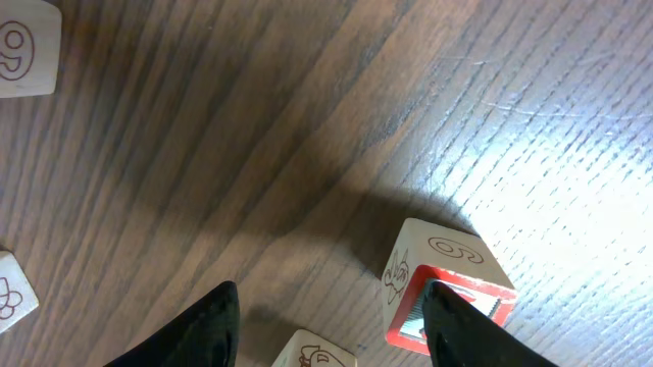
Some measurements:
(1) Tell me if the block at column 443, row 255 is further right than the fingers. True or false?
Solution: True
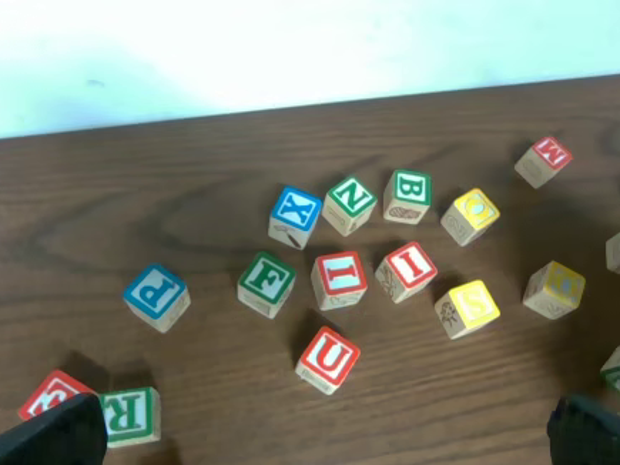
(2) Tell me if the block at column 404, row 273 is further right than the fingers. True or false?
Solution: True
